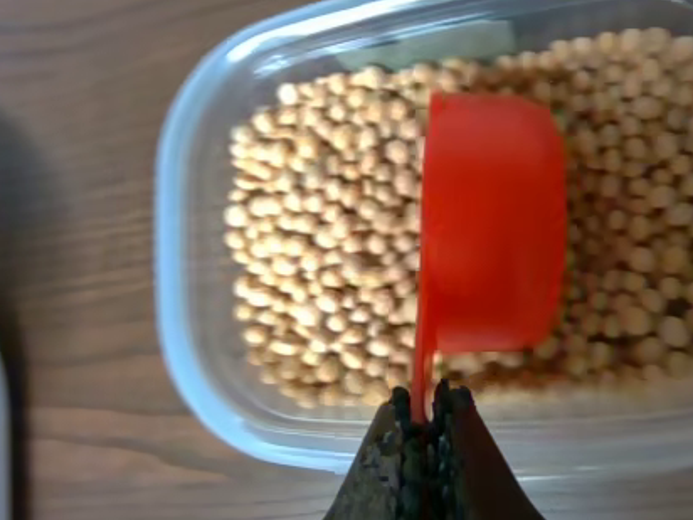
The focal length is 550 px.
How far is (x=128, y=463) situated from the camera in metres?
0.239

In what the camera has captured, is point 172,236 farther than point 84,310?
No

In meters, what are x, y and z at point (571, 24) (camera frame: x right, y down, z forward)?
(0.057, -0.060, 0.132)

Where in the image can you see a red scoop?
(491, 226)

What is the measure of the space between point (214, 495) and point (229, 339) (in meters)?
0.100

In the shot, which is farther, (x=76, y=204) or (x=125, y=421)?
(x=76, y=204)

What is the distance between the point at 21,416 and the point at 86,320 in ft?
0.178

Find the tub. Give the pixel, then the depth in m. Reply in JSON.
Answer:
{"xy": [199, 135], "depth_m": 0.156}

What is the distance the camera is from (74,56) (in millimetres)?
272

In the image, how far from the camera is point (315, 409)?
14.4cm

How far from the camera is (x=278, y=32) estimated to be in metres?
0.146

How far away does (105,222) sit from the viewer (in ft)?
0.838

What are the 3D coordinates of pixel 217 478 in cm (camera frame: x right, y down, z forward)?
(-5.0, 8.6, 22.3)

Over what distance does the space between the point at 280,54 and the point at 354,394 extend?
0.094 m

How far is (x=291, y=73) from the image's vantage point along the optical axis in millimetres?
155

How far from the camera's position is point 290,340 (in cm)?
15.3

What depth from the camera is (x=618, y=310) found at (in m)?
0.129
